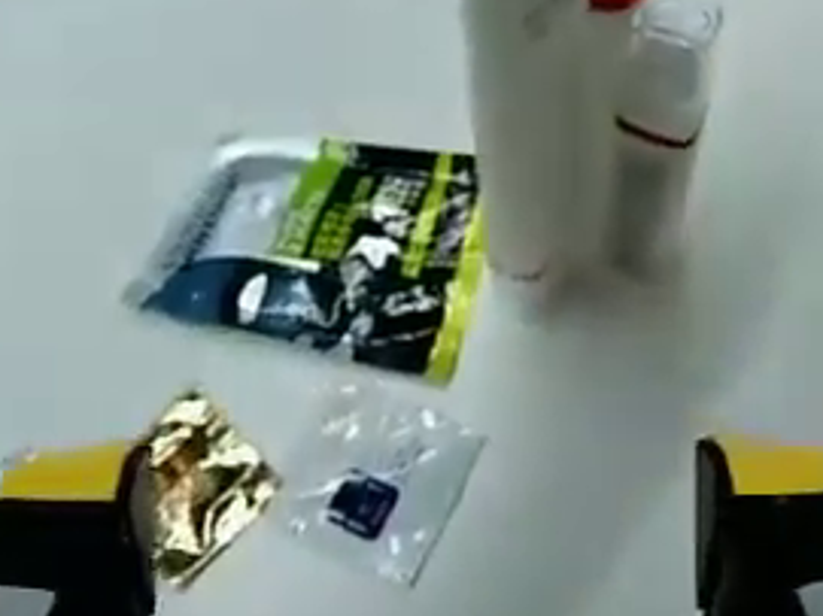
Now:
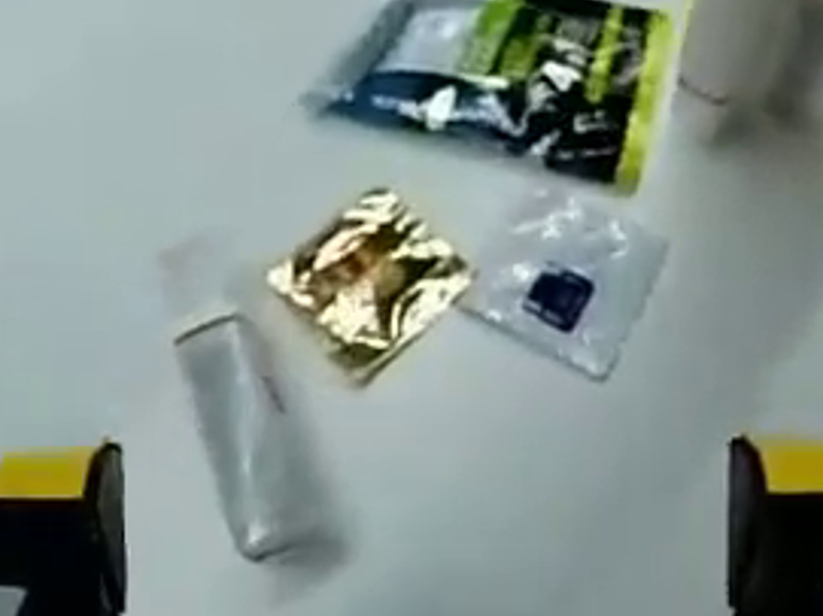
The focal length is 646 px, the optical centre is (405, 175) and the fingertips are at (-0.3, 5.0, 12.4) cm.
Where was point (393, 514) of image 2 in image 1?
out of view
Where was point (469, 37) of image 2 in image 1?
[286, 212]
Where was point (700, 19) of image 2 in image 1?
[491, 192]
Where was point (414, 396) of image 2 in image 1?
[227, 603]
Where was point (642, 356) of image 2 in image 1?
[456, 560]
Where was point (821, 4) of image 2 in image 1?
[643, 154]
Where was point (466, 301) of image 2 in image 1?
[272, 511]
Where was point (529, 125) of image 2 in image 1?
[340, 313]
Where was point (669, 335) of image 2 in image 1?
[488, 533]
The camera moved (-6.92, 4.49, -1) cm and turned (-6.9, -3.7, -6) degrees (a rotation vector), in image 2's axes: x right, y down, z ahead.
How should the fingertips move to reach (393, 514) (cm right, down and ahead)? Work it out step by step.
In image 1: out of view, so can't triangulate
Depth: about 19.5 cm
Right of the camera: about -0.4 cm
Down from the camera: about 11.4 cm
From the fingertips = (right, down, depth) - fingertips = (-0.4, 11.4, 19.5) - (-0.3, 5.0, 12.4) = (-0.1, 6.4, 7.1) cm
Between the fingers? no
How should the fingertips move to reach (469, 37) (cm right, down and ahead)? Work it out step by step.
In image 1: (286, 212)
Lens distortion: small
Without the rotation = (286, 212) rotated by (6.9, 3.7, 6) degrees = (329, 124)
Parallax in x = 329 - 469 = -140 px
Pixels from centre = 329 - 405 = -76 px
Depth = (focal length * move right - pixels from centre * move ahead) / parallax = (646 * (-6.92) - (-76) * (-1)) / (-140) = (-4470.32 - 76) / (-140) = -4546.32 / (-140) = 32.5 cm
Right of the camera = (x - centre x) * depth / focal length = (469 - 405) * 32.5 / 646 = 3.2 cm
Down from the camera = (y - centre y) * depth / focal length = (37 - 175) * 32.5 / 646 = -6.9 cm
From the fingertips = (right, down, depth) - fingertips = (3.2, -6.9, 32.5) - (-0.3, 5.0, 12.4) = (3.5, -11.9, 20.1) cm
Between the fingers? no
